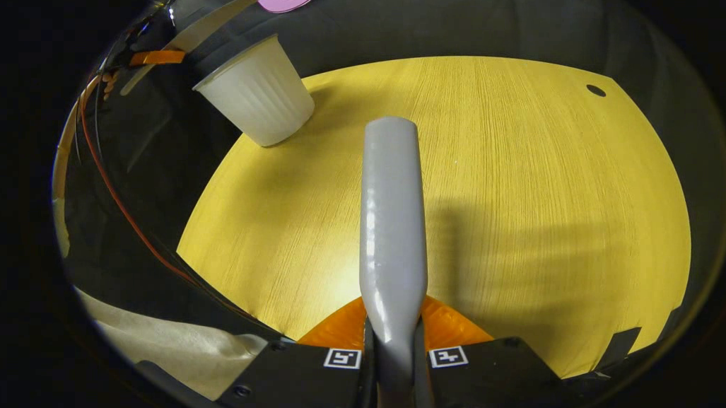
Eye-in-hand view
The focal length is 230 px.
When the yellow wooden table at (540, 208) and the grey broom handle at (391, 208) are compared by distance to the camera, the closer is the grey broom handle.
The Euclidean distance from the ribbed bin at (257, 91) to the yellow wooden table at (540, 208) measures 38.8 centimeters.
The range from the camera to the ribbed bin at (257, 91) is 26.9 centimeters.
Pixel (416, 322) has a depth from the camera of 9.6 centimeters.
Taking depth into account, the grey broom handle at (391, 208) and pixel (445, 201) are 10.7 centimeters apart.
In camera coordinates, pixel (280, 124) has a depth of 33.5 centimeters.
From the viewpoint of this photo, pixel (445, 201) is 20.3 centimeters away.
